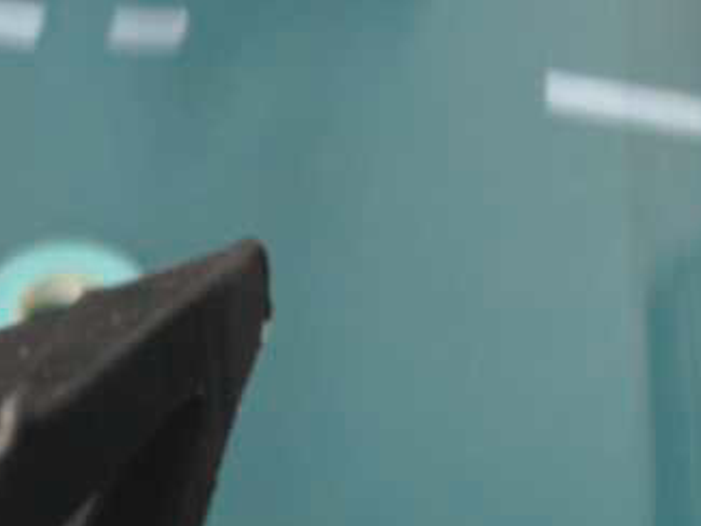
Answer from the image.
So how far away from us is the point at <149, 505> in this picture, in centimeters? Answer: 12.9 centimeters
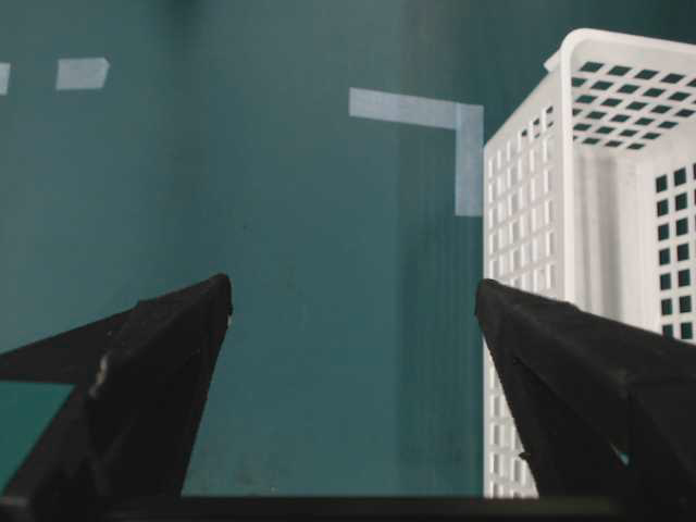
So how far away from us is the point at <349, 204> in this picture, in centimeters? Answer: 41.7 centimeters
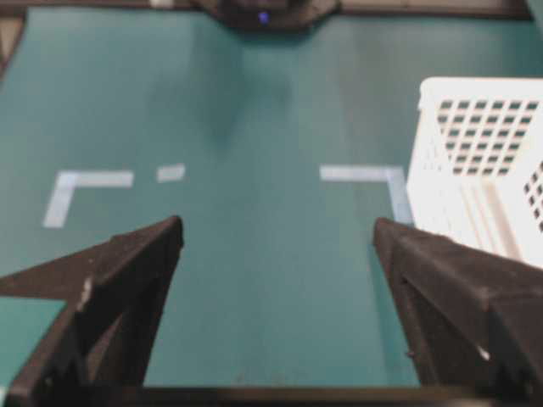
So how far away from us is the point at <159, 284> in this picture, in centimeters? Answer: 13.5 centimeters
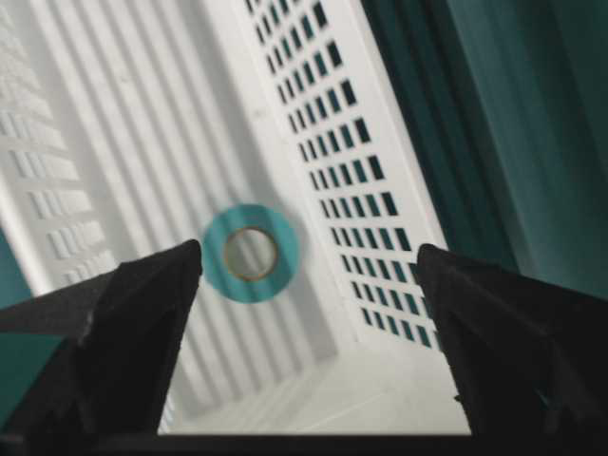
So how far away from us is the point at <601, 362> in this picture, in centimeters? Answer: 8.1 centimeters
